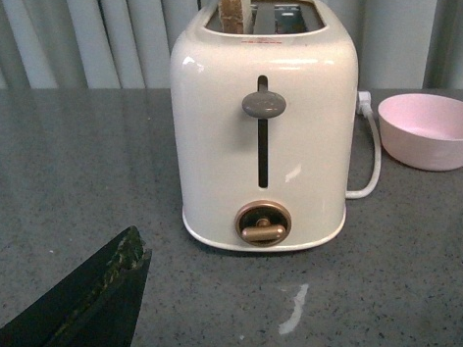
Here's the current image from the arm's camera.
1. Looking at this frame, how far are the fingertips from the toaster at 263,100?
About 118mm straight-line.
